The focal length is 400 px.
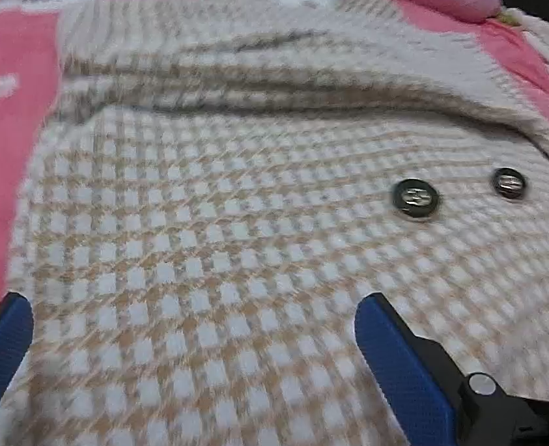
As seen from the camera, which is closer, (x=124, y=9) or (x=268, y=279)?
(x=268, y=279)

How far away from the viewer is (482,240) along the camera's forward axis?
6.93 inches

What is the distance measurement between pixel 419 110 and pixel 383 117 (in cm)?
3.5

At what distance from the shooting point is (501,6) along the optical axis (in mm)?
763

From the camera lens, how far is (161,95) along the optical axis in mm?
205

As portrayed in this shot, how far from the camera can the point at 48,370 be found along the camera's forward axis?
103 mm

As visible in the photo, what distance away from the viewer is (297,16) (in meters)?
0.294

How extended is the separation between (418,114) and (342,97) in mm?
59

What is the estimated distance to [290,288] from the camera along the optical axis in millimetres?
148

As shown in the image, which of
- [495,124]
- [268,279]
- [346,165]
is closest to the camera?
[268,279]

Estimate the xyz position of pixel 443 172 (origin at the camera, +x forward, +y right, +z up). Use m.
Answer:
(0.217, 0.099, 0.027)

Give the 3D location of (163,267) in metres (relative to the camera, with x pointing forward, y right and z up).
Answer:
(0.139, -0.039, -0.016)

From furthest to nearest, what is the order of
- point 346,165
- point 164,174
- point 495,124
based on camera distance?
point 495,124
point 346,165
point 164,174

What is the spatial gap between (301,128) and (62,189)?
0.446 feet

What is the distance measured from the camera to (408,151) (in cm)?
22.5

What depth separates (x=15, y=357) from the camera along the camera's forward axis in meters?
0.085

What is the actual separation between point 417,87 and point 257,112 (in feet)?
0.363

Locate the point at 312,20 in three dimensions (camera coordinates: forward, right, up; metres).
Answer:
(0.288, 0.036, 0.157)

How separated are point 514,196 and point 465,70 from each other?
160mm

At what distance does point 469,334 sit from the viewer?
137 millimetres

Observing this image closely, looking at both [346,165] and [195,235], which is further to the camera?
[346,165]

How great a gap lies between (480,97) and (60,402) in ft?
1.069

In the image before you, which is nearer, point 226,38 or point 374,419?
point 374,419
